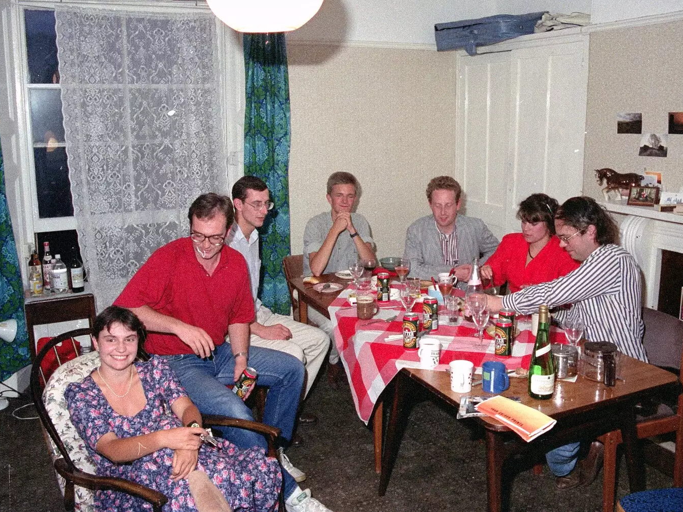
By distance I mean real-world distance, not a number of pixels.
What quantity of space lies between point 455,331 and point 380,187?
2350mm

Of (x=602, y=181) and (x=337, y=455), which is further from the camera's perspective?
(x=602, y=181)

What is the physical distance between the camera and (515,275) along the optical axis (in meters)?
3.49

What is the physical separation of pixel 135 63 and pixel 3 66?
2.44 ft

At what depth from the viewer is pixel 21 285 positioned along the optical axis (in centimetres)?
395

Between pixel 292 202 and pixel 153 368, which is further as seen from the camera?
pixel 292 202

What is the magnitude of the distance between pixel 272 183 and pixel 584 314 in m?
2.43

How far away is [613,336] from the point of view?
2.70 metres

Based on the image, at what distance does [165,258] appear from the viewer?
9.56ft

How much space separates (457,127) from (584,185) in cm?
134

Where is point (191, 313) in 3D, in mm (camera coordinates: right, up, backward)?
(-674, -258, -2977)

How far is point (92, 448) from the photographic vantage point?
222 centimetres

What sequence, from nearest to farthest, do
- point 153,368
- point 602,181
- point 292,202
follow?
1. point 153,368
2. point 602,181
3. point 292,202

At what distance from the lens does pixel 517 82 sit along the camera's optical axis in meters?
4.54

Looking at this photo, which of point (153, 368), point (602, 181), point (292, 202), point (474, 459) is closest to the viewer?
point (153, 368)

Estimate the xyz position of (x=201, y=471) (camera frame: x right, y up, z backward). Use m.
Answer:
(-0.47, -0.72, -2.20)

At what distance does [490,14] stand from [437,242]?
84.4 inches

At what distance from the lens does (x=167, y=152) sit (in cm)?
426

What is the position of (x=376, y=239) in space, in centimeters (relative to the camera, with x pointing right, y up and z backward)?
(27, 13, -507)

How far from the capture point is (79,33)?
393cm

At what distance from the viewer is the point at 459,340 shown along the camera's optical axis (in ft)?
8.90

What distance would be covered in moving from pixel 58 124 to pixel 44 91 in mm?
211

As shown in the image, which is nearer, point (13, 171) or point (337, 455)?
point (337, 455)
